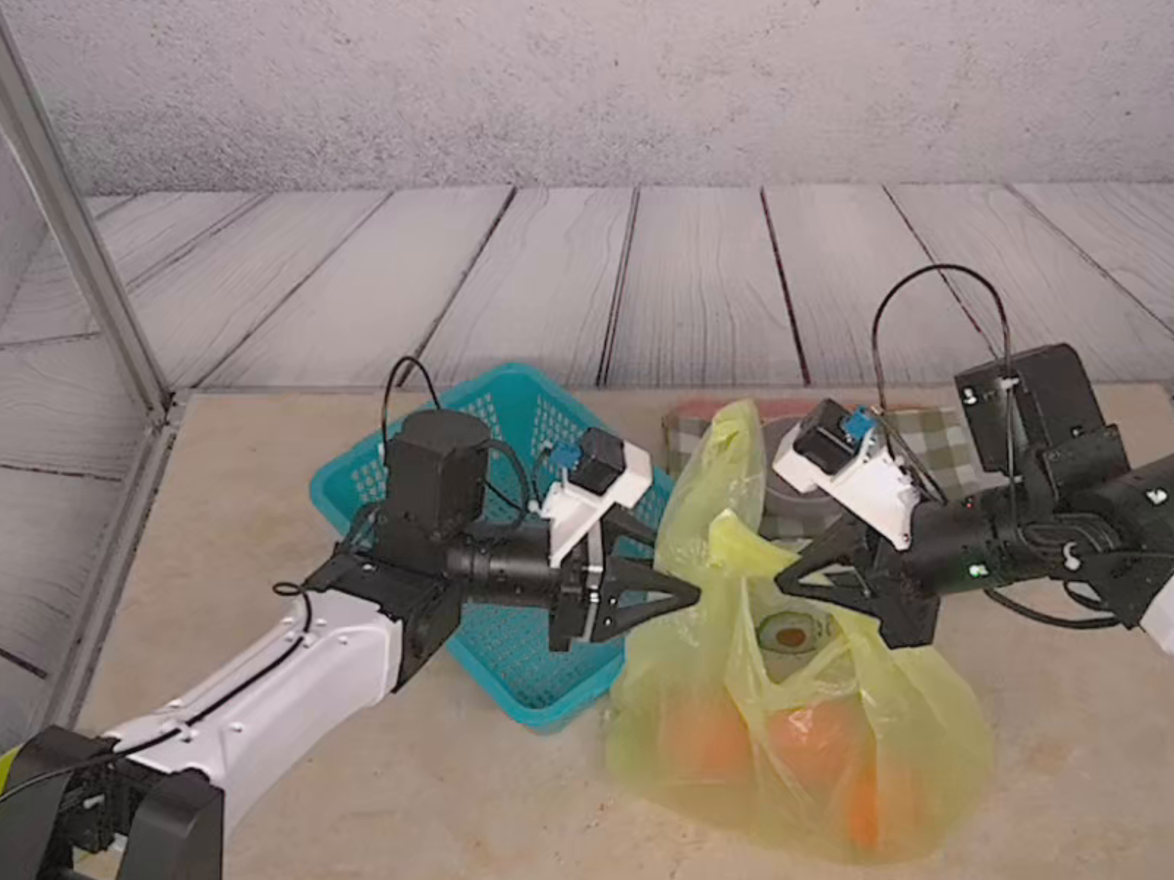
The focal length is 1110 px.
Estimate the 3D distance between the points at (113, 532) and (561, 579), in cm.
69.5
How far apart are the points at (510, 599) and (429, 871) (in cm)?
29.7
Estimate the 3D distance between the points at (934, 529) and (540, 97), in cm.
58.3
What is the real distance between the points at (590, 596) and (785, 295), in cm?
56.9
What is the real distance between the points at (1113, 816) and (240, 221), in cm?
97.0
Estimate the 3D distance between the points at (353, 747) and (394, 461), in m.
0.393
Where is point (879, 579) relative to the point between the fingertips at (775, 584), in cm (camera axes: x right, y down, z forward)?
4.5, -1.3, -9.9
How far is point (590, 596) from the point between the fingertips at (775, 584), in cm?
12.1
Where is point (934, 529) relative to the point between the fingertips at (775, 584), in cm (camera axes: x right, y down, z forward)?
8.0, -4.1, -8.5
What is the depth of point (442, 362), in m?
1.242
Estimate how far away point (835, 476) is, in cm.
63.8
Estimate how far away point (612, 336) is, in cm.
121.6
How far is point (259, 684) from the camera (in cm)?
54.7
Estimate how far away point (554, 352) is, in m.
1.232
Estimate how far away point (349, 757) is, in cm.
95.4
